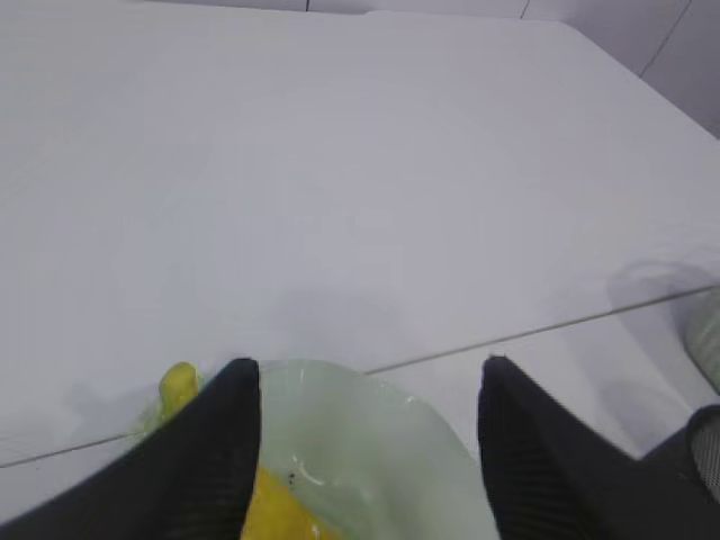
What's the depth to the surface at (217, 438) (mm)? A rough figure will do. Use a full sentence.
Looking through the camera, the surface at (217, 438) is about 90 millimeters away.

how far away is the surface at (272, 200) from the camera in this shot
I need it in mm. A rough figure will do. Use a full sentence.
Seen from the camera, the surface at (272, 200) lies at a depth of 492 millimeters.

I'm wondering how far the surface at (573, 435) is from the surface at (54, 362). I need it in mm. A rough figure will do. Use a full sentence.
Taking depth into account, the surface at (54, 362) and the surface at (573, 435) are 339 millimeters apart.

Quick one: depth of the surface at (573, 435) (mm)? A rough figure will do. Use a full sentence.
The camera depth at the surface at (573, 435) is 85 millimeters.

